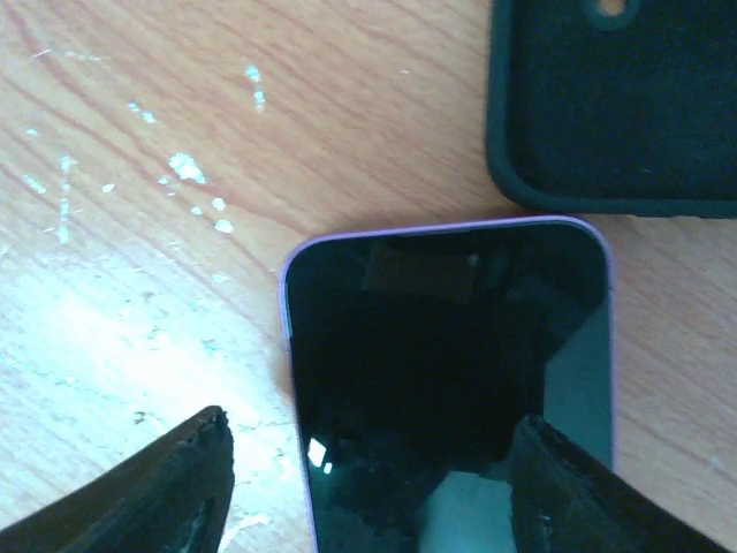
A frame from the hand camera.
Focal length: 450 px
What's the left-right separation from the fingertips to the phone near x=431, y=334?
right by 1.2 cm
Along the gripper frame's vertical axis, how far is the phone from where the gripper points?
up by 1.4 cm
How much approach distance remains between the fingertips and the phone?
about 1.4 cm
